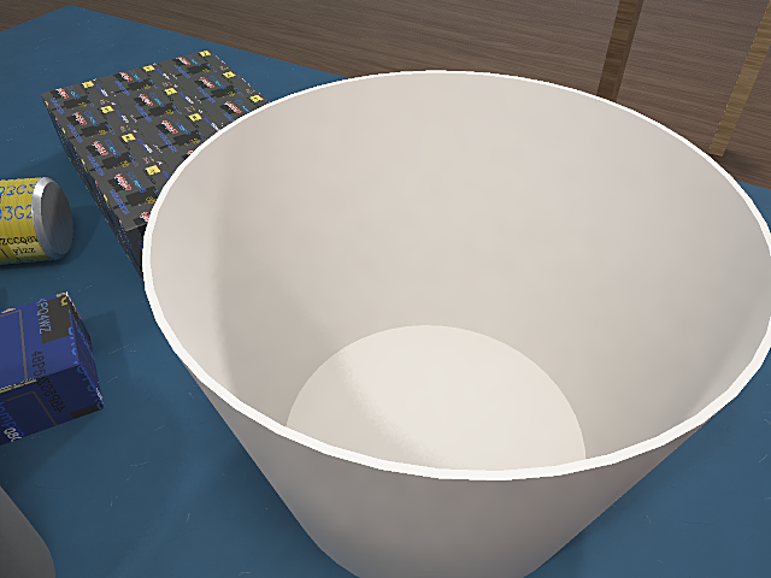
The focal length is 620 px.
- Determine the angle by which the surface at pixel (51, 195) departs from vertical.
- 0°
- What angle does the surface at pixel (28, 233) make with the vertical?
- 19°
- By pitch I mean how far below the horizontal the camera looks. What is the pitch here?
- 44°
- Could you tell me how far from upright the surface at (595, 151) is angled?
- 10°
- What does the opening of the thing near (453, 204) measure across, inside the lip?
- 9.8 inches
